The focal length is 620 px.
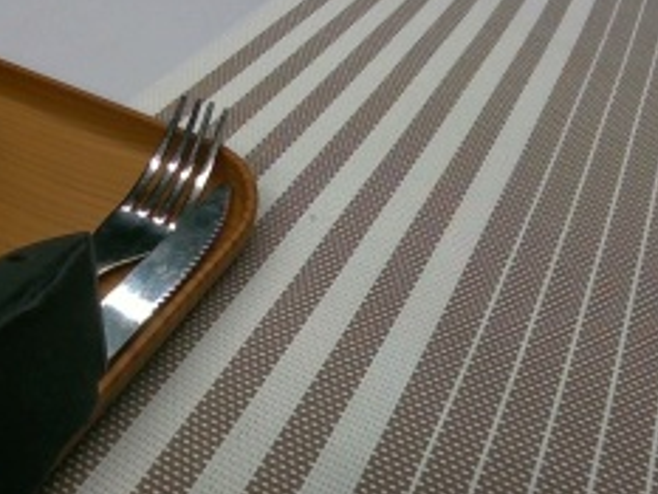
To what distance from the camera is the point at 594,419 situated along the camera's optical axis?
16.0 centimetres

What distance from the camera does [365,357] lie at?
0.170 m

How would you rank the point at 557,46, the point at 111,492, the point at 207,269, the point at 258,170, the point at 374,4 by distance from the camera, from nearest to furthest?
the point at 111,492
the point at 207,269
the point at 258,170
the point at 557,46
the point at 374,4

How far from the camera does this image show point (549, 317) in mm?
182

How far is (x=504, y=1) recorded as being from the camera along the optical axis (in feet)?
1.051

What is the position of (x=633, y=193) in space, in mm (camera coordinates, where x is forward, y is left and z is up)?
(220, -111, 20)

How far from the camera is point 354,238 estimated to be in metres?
0.201

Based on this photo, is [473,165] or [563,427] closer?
[563,427]

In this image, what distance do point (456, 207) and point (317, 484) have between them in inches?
4.17

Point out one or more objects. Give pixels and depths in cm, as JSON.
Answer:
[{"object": "fork", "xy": [173, 179], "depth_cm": 20.3}]

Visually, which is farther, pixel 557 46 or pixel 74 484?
pixel 557 46

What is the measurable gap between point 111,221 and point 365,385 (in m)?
0.095

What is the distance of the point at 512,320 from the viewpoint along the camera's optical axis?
18.1 cm

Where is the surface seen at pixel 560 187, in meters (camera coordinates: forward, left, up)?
(0.221, -0.085, 0.022)

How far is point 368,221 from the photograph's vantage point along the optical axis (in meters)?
0.206

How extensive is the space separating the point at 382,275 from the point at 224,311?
0.049 m

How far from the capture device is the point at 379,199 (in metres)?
0.213

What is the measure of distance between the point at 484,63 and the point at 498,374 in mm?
162
